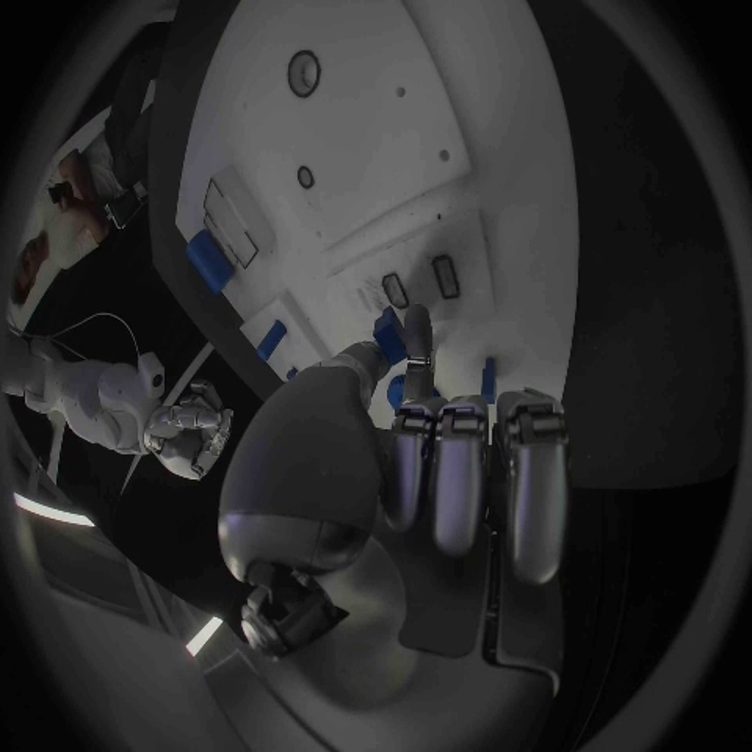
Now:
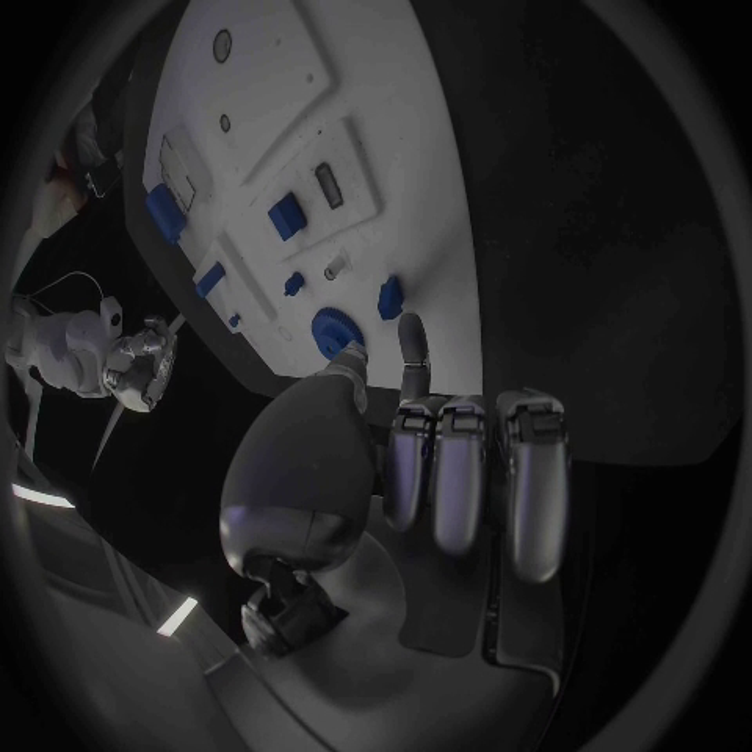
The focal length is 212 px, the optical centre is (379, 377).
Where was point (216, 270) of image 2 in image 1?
[277, 329]
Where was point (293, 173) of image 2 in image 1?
[402, 255]
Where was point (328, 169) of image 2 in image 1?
[449, 262]
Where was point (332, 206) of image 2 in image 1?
[445, 296]
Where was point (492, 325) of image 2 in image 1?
[568, 396]
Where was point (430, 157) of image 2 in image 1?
[551, 267]
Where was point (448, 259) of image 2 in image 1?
[546, 351]
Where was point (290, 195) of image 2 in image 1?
[393, 276]
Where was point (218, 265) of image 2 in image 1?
[279, 324]
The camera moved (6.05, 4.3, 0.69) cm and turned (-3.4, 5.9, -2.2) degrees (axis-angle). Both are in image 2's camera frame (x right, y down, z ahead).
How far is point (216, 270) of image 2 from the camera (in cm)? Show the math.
In image 1: (277, 329)
Lens distortion: too large to triangulate
Estimated depth ≈ 19.4 cm
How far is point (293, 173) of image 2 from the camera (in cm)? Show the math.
In image 1: (402, 255)
Lens distortion: too large to triangulate
Estimated depth ≈ 10.8 cm
